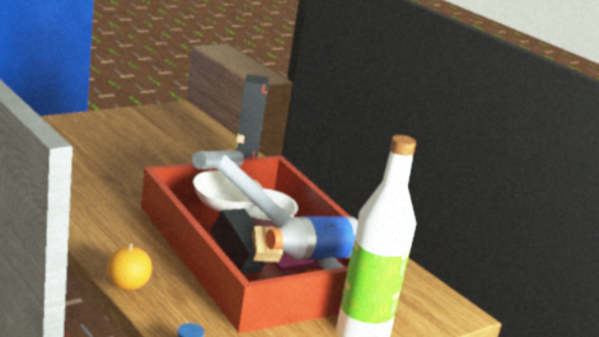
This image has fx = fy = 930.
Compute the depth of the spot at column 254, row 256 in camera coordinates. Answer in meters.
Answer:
1.37 m
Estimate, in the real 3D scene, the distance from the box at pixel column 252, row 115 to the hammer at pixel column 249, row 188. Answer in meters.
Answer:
0.23 m
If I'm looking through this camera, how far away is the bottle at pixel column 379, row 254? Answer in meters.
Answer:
1.22 m
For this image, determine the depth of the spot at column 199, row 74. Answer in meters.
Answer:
2.66 m
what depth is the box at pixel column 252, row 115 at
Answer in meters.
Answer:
1.65 m
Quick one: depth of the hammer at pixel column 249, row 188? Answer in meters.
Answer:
1.46 m
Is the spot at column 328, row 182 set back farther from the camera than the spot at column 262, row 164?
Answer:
Yes
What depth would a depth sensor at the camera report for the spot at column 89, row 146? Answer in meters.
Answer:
1.75 m
